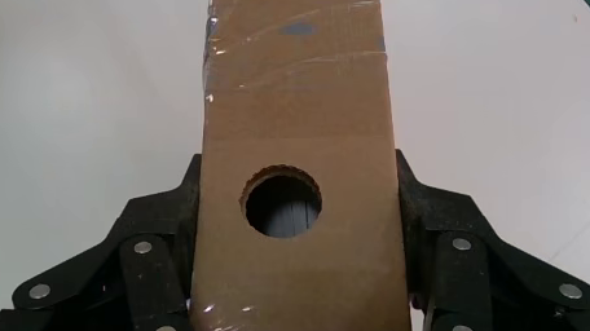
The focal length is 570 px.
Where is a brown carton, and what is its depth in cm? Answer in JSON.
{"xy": [299, 300], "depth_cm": 13.2}
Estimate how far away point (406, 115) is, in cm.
42.3
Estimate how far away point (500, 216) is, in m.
0.386
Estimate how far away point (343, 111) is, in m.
0.153
